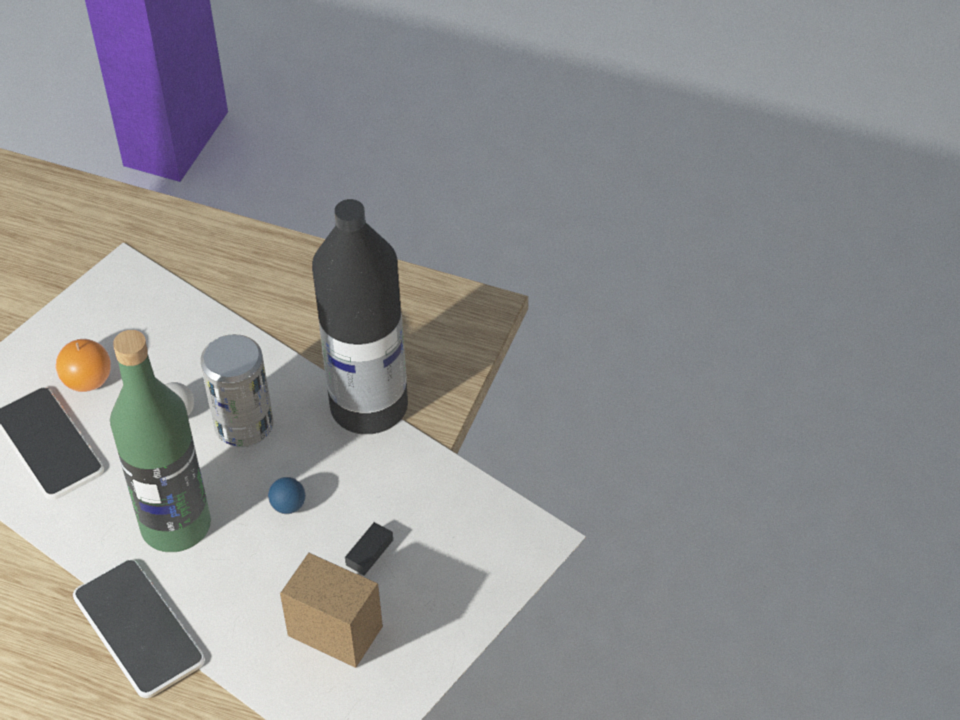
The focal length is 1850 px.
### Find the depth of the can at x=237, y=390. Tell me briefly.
6.4 ft or so.

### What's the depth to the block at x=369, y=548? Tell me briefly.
The block at x=369, y=548 sits about 6.3 ft away.

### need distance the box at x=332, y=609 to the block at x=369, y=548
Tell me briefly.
I'd say 0.4 ft.

